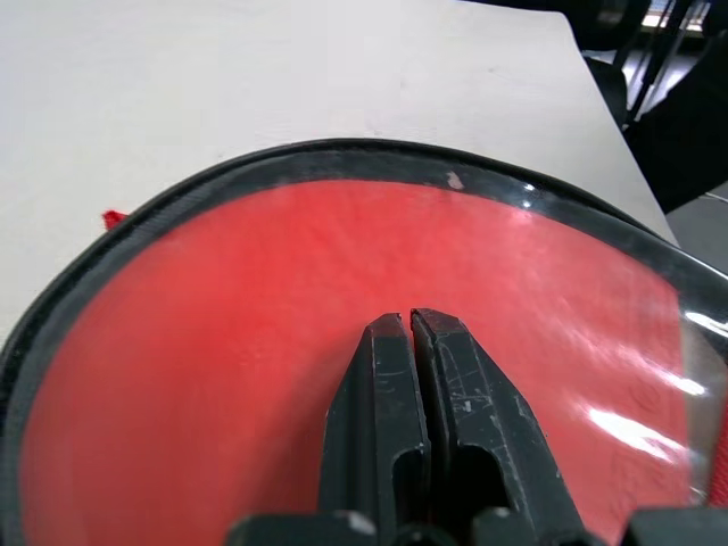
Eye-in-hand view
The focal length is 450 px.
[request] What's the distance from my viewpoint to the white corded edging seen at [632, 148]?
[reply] white corded edging not visible
